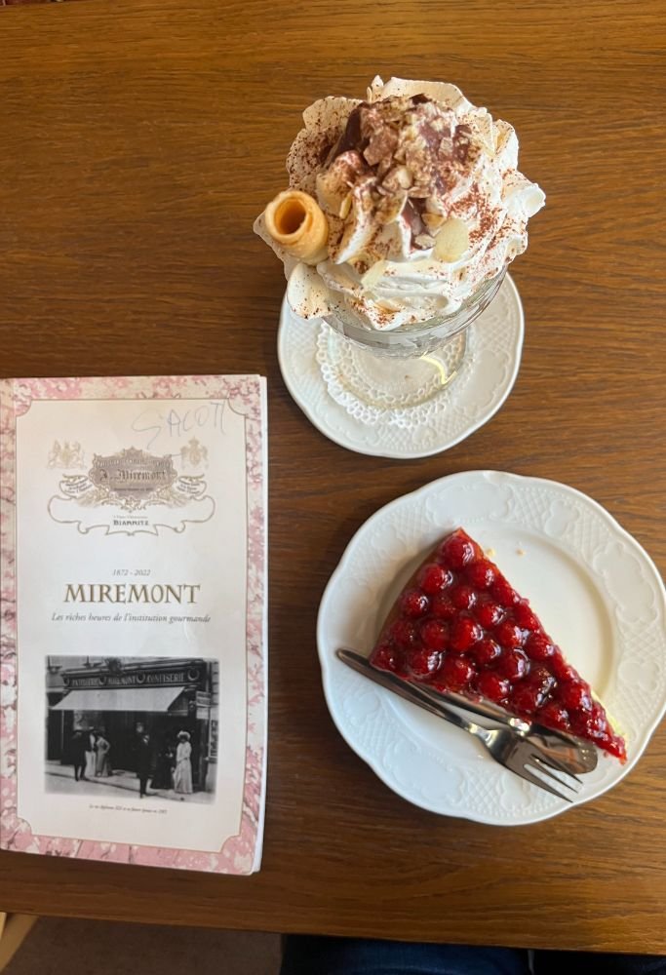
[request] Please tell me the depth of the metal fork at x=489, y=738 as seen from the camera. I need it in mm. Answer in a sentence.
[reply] Looking through the camera, the metal fork at x=489, y=738 is about 469 mm away.
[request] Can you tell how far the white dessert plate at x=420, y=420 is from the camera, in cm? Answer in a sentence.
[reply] The depth of the white dessert plate at x=420, y=420 is 47.6 cm.
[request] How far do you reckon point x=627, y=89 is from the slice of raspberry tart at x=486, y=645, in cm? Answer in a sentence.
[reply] The slice of raspberry tart at x=486, y=645 lies at a distance from point x=627, y=89 of about 30.0 cm.
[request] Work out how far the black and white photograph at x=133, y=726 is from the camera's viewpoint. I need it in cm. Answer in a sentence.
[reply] The camera sees the black and white photograph at x=133, y=726 at a depth of 48.9 cm.
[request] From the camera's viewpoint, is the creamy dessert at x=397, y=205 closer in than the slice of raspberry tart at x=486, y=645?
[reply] Yes.
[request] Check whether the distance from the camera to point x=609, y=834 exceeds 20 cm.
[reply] Yes.
